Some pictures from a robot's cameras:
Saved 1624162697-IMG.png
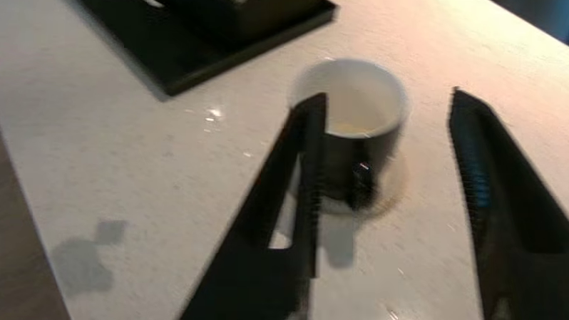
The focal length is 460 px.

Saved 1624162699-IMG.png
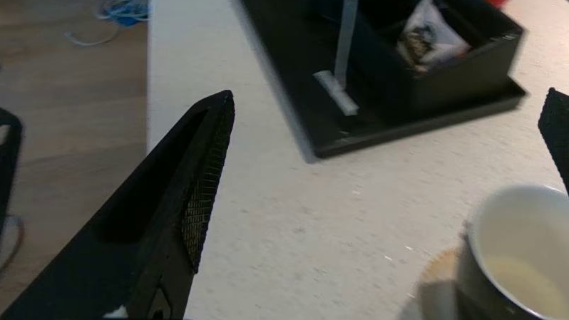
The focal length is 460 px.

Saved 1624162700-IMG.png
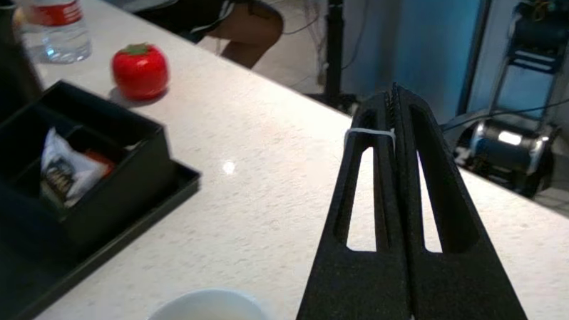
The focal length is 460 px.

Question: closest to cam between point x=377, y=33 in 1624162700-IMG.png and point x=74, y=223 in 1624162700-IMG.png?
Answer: point x=74, y=223 in 1624162700-IMG.png

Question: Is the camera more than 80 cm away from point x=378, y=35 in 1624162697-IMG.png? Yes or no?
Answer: No.

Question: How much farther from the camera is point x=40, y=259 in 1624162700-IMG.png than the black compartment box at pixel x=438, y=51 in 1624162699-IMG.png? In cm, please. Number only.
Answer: 6.2

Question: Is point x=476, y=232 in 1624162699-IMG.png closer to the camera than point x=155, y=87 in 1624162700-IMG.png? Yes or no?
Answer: Yes.

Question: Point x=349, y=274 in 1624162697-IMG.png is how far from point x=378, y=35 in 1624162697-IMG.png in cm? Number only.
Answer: 32.1

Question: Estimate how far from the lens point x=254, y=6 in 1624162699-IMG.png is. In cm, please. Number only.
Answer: 62.7

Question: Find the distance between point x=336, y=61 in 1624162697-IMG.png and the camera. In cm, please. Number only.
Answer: 37.9

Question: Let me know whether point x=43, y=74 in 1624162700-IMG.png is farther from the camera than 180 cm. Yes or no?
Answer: No.

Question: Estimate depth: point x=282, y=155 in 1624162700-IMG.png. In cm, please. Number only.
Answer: 58.0

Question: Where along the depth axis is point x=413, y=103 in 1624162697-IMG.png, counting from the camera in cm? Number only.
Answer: 47.9

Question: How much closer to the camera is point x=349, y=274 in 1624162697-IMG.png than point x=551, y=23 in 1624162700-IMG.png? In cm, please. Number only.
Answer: 72.4

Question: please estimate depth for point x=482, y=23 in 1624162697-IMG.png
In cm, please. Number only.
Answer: 57.2

